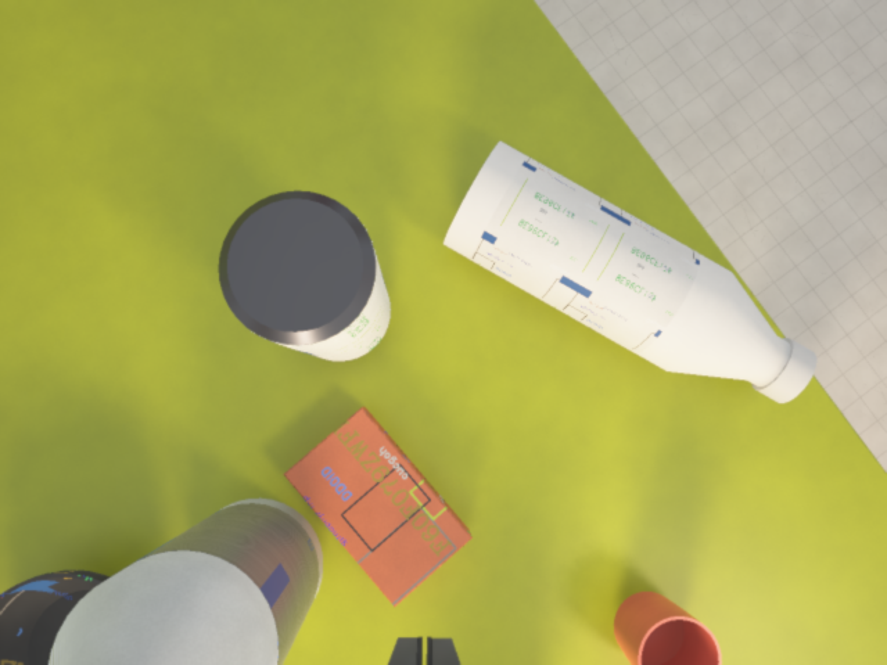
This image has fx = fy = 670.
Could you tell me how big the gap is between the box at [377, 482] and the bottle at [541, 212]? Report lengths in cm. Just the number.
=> 9.1
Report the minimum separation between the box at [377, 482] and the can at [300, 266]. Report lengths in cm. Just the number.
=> 2.5
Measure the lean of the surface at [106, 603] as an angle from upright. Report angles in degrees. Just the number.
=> 29
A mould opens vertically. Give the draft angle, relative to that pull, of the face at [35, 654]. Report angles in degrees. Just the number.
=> 89
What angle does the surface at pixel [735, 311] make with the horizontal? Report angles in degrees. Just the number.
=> 26
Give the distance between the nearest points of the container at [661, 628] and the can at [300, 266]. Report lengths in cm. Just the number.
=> 18.4
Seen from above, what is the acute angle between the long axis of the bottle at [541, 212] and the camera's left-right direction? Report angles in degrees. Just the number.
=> 30
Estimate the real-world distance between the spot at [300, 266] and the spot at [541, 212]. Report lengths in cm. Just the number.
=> 12.9
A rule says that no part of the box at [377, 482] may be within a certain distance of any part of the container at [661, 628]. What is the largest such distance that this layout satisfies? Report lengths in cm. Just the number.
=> 8.7
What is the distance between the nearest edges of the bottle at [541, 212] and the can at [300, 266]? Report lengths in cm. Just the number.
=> 3.5
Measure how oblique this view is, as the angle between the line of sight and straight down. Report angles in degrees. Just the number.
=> 5
